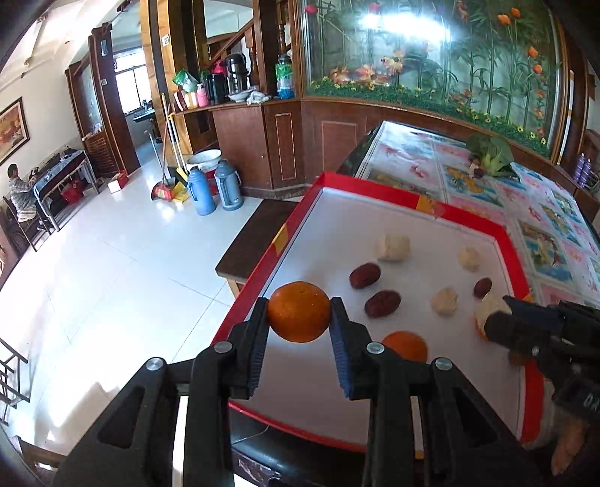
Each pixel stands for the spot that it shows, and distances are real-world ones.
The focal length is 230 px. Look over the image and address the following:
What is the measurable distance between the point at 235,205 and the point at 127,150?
90.68 inches

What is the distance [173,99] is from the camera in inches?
51.15

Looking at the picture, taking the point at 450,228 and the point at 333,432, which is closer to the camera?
the point at 333,432

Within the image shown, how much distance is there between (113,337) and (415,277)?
4.451 ft

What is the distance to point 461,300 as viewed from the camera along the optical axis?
0.164m

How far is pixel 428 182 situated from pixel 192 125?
184.3cm

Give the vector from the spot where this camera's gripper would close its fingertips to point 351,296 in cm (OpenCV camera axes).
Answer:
(4.3, 0.4, 4.3)

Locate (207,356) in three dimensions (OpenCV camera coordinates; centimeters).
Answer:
(-3.2, 3.9, 7.1)

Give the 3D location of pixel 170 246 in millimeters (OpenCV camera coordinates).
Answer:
(-831, -2, 1349)

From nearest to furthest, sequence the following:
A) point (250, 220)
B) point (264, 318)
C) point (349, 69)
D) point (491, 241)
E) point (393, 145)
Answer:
point (264, 318) → point (491, 241) → point (393, 145) → point (250, 220) → point (349, 69)

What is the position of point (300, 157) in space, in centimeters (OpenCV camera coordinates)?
(1.8, -59.7, 145.4)

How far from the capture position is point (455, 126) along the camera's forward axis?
36.11 inches

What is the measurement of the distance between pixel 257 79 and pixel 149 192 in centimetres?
154.0

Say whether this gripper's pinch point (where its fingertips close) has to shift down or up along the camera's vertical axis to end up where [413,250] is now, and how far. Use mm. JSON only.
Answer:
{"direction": "up", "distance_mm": 31}

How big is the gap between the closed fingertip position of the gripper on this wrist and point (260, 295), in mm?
49

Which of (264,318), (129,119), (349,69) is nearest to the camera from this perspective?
(264,318)

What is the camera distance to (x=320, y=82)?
112.3 cm

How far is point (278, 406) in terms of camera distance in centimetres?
11.7

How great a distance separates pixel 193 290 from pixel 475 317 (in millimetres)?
1191

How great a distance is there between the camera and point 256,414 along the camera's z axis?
0.332 ft

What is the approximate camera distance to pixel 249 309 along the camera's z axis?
0.520ft

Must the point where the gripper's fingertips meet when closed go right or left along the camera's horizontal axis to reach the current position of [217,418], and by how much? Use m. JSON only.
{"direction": "left", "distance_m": 0.021}

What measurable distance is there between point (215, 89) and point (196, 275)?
116.5 cm

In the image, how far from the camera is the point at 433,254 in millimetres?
205

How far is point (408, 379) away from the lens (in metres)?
0.062

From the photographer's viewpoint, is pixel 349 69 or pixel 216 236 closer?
pixel 349 69

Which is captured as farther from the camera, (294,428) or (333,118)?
(333,118)
